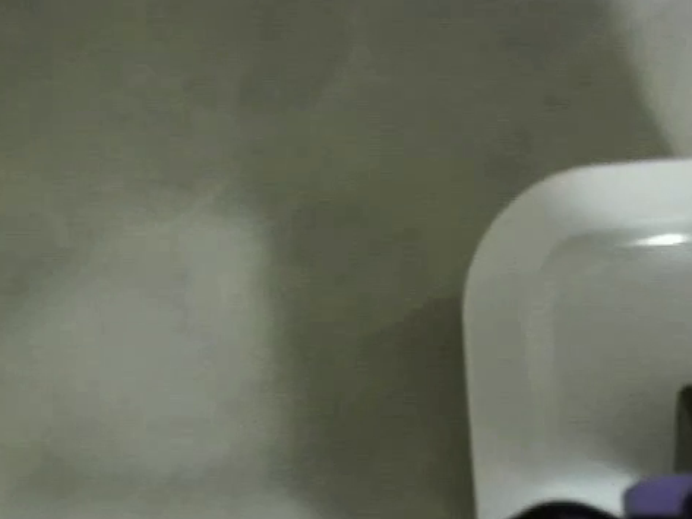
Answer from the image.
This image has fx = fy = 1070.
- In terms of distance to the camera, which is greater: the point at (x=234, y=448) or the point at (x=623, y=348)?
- The point at (x=234, y=448).
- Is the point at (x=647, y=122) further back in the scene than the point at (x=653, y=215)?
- Yes.
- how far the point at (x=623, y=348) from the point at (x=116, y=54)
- 0.215 m.
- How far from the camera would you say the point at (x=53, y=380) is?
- 0.342 m.
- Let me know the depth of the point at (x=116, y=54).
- 0.345 m.
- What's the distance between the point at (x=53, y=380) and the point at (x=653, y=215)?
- 0.218 m.
